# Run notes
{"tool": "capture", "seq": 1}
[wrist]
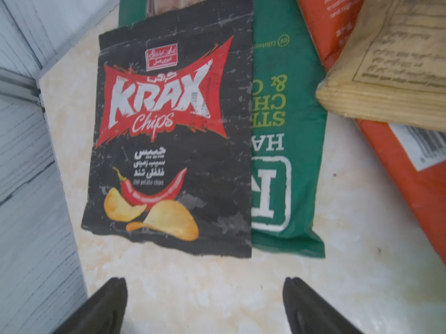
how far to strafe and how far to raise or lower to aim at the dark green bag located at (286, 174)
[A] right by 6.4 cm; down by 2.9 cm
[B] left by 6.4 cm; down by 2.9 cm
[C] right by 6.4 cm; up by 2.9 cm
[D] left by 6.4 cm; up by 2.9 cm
C

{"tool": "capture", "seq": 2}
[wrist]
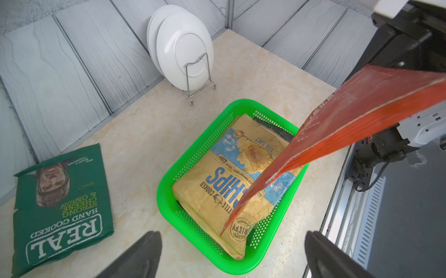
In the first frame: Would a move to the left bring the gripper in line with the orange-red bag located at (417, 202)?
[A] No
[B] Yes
A

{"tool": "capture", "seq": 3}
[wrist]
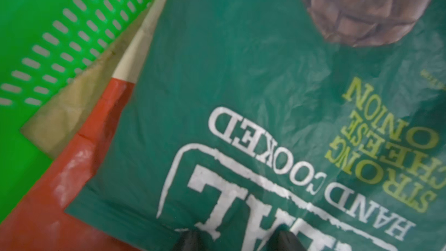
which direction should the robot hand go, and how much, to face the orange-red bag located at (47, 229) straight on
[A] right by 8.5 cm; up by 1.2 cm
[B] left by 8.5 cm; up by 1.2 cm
B

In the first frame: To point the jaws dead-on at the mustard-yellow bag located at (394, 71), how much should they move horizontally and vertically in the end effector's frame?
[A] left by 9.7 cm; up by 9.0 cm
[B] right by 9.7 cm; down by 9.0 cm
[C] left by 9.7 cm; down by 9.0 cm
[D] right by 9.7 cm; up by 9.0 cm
D

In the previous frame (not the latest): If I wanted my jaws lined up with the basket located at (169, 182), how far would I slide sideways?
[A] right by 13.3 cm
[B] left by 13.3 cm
B

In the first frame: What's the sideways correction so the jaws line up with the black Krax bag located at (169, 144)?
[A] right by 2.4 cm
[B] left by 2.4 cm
B

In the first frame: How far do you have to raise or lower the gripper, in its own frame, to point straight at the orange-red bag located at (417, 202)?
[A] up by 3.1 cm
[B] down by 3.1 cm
A

